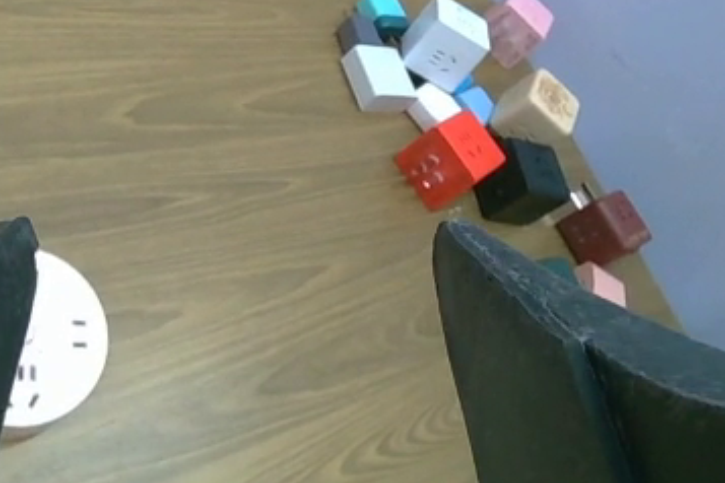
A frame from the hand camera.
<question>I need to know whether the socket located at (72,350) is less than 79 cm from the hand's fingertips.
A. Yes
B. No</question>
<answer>A</answer>
